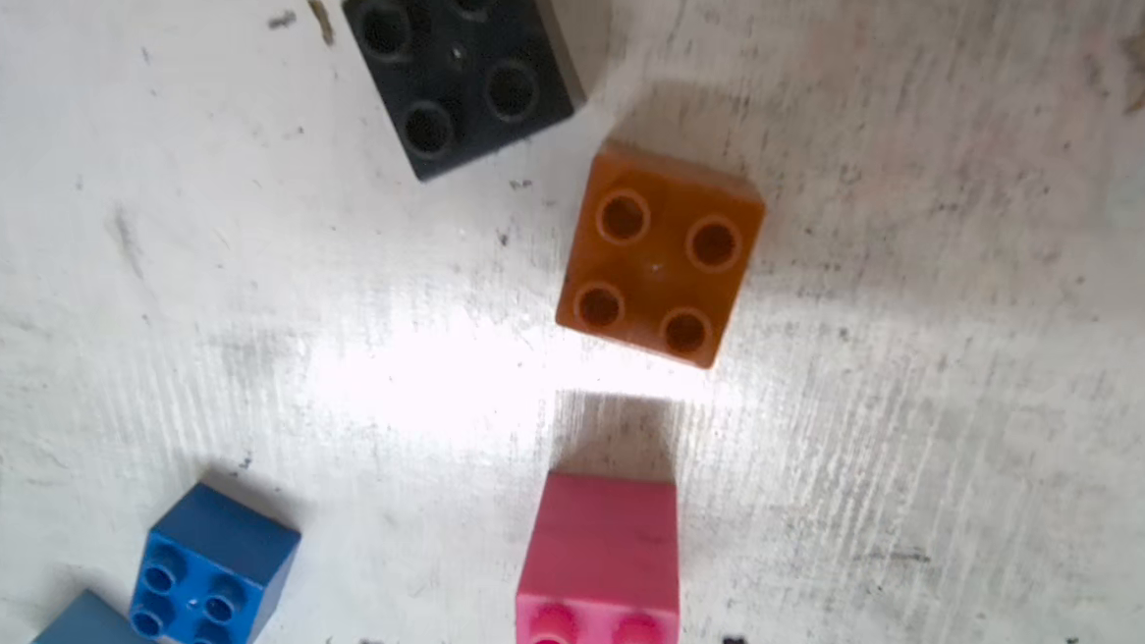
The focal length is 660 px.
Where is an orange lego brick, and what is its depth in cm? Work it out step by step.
Location: (668, 216)
Edge pixels: (576, 230), (742, 279)
Apparent size = sqrt((742 - 576)**2 + (279 - 230)**2) = 173 px
Real size ~ 3.1 cm
Depth = focal length * real size / apparent size = 660 * 3.1 / 173 = 11.8 cm
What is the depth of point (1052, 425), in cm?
14.3
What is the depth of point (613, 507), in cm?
15.1
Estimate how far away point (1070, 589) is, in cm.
15.5
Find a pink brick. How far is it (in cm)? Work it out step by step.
Location: (595, 601)
Edge pixels: (515, 603), (679, 618)
Apparent size = sqrt((679 - 515)**2 + (618 - 603)**2) = 165 px
Real size ~ 3.1 cm
Depth = focal length * real size / apparent size = 660 * 3.1 / 165 = 12.4 cm
